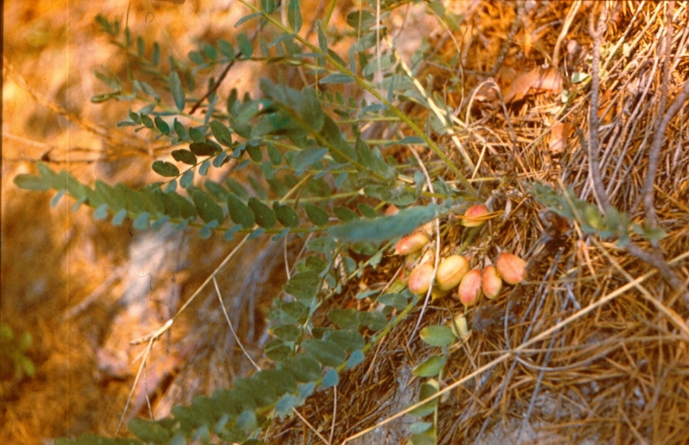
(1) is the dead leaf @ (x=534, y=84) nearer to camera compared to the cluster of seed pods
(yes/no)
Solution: No
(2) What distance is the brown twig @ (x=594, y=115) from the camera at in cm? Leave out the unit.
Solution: 38.1
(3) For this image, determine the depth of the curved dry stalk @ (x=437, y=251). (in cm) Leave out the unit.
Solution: 39.0
